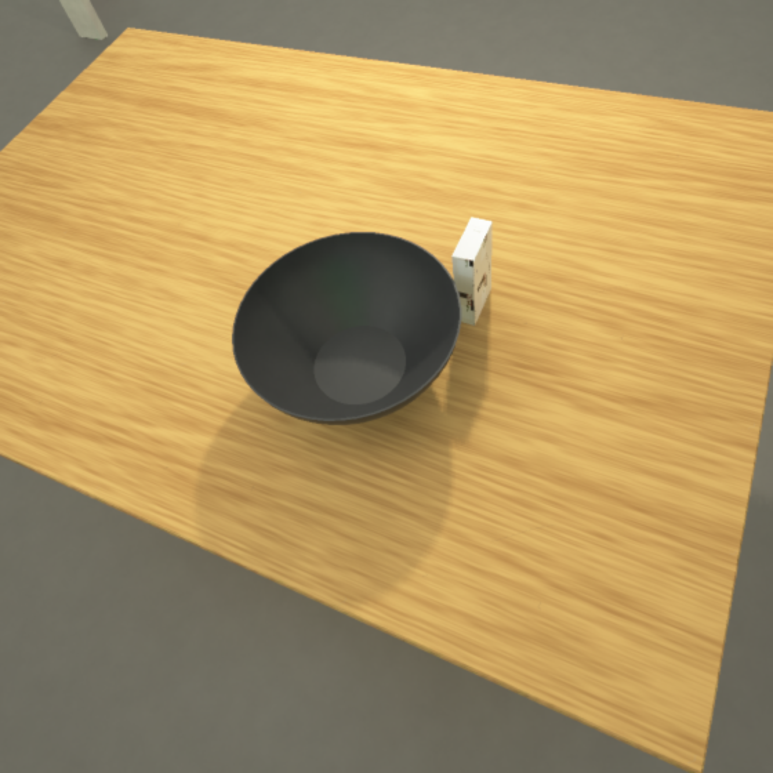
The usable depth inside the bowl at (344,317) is 4 inches.
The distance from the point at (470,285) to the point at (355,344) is 6 inches.
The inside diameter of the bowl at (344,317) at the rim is 10 inches.
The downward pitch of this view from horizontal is 59 deg.
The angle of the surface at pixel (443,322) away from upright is 34 deg.
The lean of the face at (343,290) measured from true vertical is 42 deg.
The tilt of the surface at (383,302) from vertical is 45 deg.
